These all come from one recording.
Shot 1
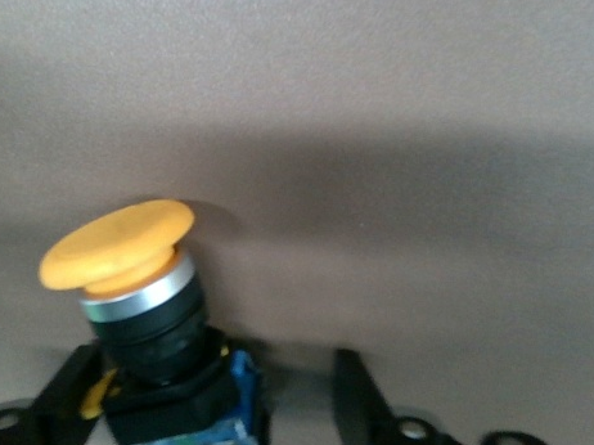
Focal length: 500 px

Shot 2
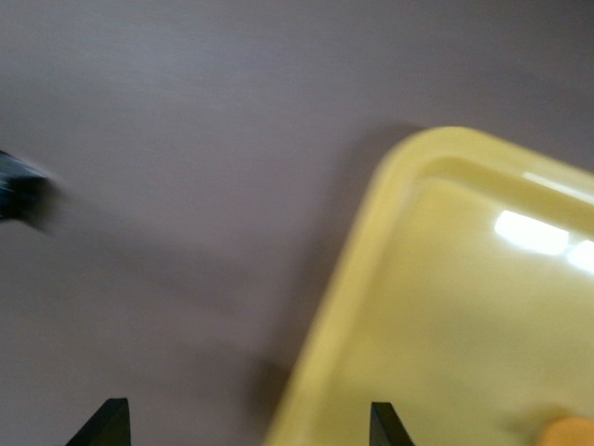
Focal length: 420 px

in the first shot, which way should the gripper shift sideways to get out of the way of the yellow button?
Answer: right
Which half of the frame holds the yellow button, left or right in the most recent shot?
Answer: right
